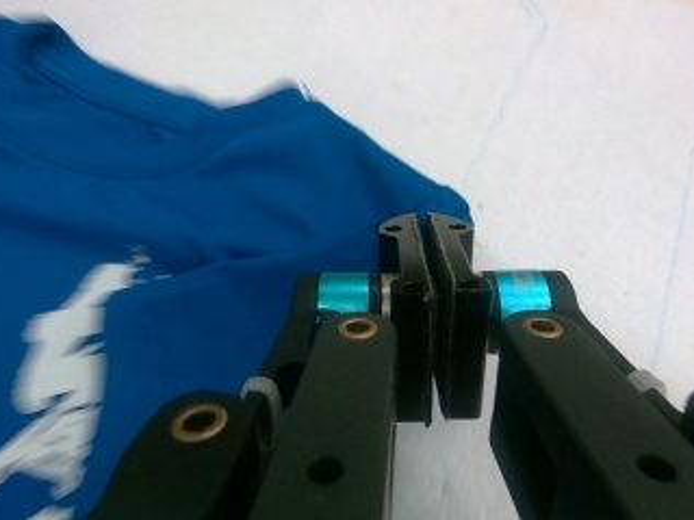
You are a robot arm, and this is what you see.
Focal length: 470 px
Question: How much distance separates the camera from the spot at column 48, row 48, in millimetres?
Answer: The depth is 210 millimetres.

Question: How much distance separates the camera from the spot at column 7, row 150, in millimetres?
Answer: The depth is 185 millimetres.

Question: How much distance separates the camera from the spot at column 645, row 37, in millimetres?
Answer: The depth is 204 millimetres.

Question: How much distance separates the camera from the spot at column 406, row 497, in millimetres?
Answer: The depth is 115 millimetres.

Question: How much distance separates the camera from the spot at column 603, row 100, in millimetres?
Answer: The depth is 184 millimetres.

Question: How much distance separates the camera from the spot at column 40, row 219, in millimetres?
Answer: The depth is 161 millimetres.

